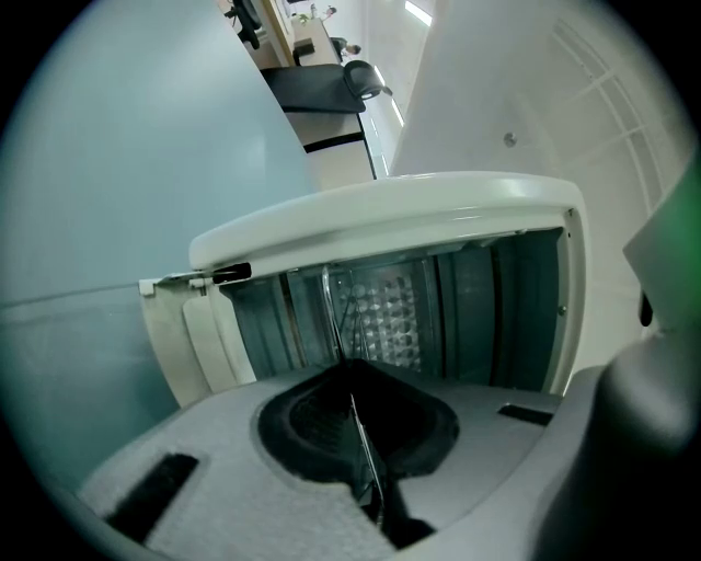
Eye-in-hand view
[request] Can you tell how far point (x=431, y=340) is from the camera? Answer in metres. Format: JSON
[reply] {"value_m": 0.299}
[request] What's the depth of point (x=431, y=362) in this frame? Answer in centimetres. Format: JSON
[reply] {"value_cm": 30.3}
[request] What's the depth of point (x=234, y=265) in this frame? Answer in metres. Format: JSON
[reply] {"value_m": 0.073}
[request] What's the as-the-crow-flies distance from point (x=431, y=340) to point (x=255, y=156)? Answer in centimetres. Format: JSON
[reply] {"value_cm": 42.8}
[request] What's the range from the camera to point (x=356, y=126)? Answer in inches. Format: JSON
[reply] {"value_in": 23.4}
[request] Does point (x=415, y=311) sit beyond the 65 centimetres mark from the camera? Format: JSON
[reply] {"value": false}
